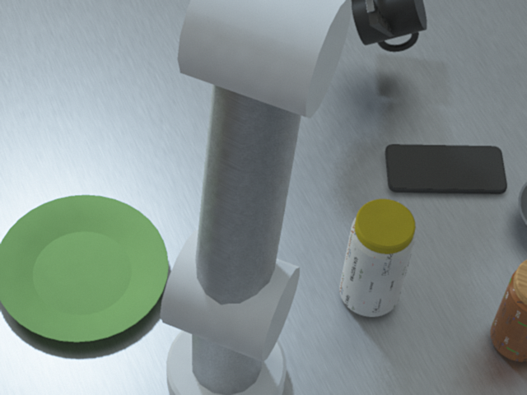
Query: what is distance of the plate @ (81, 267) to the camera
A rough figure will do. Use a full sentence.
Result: In camera coordinates, the plate @ (81, 267) has a depth of 5 ft.
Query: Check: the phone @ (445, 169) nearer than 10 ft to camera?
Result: yep
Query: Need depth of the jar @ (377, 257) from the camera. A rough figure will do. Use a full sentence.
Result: The distance from the camera to the jar @ (377, 257) comes out to 4 ft.
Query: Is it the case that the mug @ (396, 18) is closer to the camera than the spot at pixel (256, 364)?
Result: nope
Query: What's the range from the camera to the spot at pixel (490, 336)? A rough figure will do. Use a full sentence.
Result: The spot at pixel (490, 336) has a depth from the camera of 5 ft.
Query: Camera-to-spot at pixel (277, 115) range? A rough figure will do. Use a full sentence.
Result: In this image, the depth of the spot at pixel (277, 115) is roughly 3 ft.
